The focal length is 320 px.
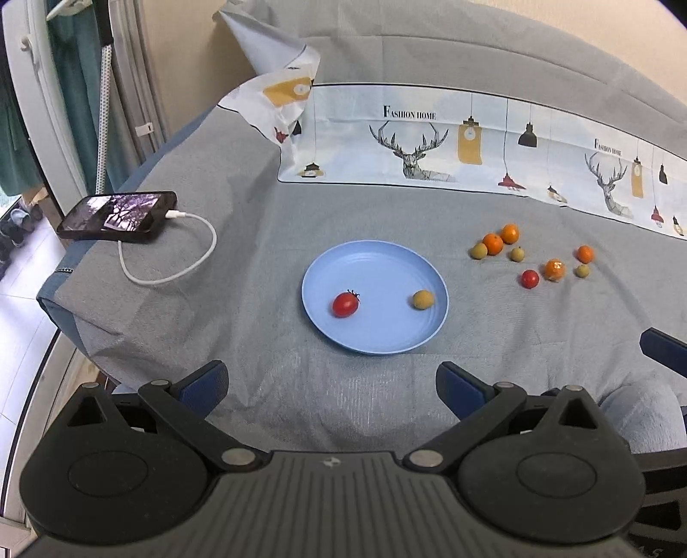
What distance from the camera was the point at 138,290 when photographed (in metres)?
0.253

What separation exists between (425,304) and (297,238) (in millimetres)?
236

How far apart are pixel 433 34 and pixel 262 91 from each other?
1.340 feet

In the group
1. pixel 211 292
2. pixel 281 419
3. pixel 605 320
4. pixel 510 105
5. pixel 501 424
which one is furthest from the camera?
pixel 510 105

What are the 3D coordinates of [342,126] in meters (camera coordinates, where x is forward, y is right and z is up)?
(0.688, 0.017, 0.379)

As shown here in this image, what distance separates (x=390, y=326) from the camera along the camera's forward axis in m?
0.403

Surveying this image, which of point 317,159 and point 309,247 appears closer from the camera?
point 309,247

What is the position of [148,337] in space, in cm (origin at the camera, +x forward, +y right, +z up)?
(24.6, -16.5, -4.5)

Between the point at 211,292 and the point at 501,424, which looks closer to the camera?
the point at 501,424

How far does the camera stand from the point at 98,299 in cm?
23.2

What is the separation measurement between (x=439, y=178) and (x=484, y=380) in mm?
472

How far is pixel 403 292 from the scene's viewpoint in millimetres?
437

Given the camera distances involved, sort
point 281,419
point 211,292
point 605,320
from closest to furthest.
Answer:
point 281,419 → point 211,292 → point 605,320

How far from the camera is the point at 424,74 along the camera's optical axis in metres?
0.592

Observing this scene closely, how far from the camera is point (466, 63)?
0.560 metres

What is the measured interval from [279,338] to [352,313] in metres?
0.097

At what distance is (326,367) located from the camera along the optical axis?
0.362 m

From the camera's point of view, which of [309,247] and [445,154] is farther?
[445,154]

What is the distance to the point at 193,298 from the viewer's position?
0.316m

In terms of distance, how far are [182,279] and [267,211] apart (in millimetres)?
281

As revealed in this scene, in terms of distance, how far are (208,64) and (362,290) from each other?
2.787 feet

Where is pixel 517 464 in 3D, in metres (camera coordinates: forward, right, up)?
(0.052, 0.039, -0.038)

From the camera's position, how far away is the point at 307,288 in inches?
16.57
